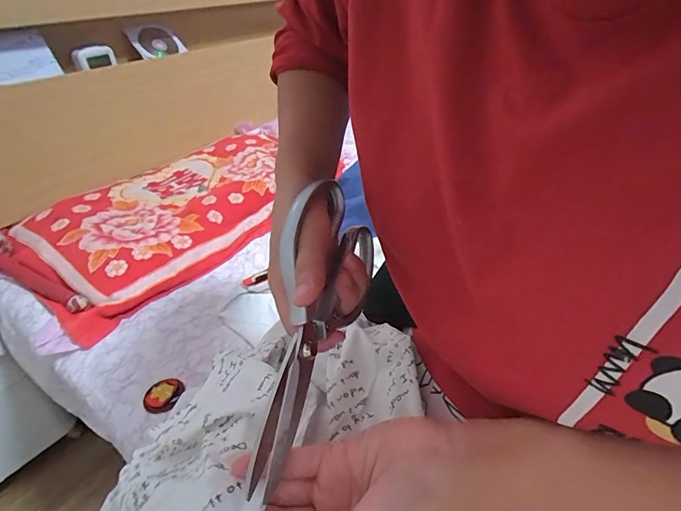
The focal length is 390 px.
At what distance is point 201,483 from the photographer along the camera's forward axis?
0.761ft

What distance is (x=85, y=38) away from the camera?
0.92 meters

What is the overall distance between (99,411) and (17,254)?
1.433 ft

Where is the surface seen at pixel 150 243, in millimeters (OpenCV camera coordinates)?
(-338, -20, 709)

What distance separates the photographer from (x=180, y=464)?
0.30 metres

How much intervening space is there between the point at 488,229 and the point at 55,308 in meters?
0.70

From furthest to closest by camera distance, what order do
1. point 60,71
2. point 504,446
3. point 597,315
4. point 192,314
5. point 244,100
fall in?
point 244,100, point 60,71, point 192,314, point 504,446, point 597,315

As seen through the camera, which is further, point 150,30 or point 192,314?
point 150,30

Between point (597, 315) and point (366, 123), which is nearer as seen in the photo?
point (597, 315)

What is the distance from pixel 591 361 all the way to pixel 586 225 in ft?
0.19

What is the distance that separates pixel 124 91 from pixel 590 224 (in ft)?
3.63

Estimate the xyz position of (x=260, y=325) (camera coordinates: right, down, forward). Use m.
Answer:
(-0.117, 0.103, 0.579)

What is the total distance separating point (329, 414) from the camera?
31.1 cm

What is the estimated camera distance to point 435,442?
209 millimetres

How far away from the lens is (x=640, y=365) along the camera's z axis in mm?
148

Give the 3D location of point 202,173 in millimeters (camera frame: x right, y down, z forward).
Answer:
(-339, -201, 981)

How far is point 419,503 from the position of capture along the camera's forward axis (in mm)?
185

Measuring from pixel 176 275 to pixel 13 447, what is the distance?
480 mm

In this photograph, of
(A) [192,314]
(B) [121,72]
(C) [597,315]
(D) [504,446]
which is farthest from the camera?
(B) [121,72]

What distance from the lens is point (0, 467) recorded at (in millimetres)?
749

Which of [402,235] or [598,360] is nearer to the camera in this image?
[598,360]

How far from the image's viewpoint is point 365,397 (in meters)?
0.32

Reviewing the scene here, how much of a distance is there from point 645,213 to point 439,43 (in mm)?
118
